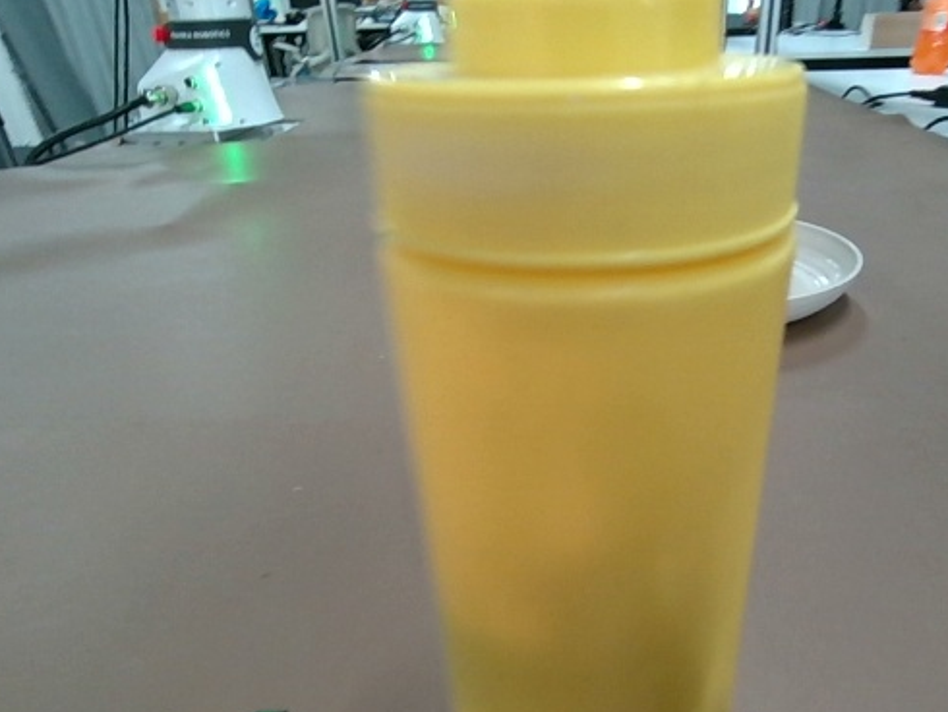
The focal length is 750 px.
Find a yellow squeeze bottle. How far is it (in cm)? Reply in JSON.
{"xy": [587, 182], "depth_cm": 7.9}
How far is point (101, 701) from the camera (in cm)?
21.7
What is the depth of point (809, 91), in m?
1.356
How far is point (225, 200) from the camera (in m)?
0.743
